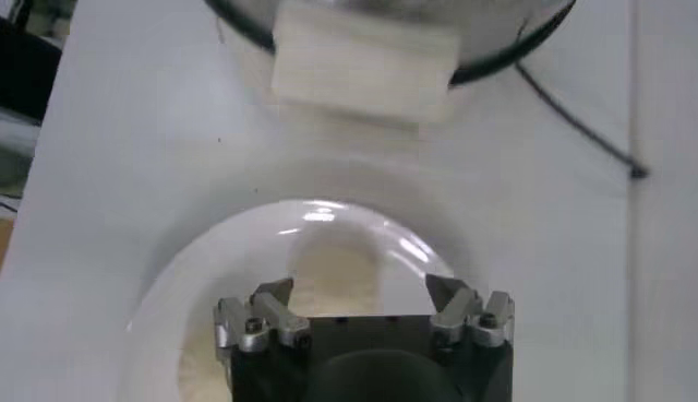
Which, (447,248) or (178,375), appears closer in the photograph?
(178,375)

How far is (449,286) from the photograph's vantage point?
7.76 inches

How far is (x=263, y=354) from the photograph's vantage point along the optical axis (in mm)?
140

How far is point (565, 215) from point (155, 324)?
0.406 meters

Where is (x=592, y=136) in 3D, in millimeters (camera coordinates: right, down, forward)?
(266, -78, 392)

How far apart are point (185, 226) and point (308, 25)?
245 millimetres

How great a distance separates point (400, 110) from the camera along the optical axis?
6.56 inches

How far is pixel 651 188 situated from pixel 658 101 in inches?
4.13

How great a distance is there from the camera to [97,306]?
1.039 feet

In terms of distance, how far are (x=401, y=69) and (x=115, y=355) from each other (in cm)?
33.6

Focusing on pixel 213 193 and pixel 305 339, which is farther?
pixel 213 193

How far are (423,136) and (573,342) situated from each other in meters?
0.256

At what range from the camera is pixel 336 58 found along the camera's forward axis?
0.159m

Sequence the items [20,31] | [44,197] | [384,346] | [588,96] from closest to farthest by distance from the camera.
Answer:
[384,346] < [44,197] < [588,96] < [20,31]

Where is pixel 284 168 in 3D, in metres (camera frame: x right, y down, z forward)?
(-0.066, -0.038, 0.352)

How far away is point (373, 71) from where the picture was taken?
6.34 inches

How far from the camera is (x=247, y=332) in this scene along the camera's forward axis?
0.142 metres

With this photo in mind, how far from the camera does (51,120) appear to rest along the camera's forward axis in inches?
13.19

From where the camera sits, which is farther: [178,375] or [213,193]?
[213,193]

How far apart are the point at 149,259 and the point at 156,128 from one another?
12.5 cm

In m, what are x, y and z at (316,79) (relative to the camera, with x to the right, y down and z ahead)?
(-0.016, -0.058, 0.162)

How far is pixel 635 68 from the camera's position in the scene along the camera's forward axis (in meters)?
0.413

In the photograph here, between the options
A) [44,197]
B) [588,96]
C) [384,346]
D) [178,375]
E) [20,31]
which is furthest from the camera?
[20,31]
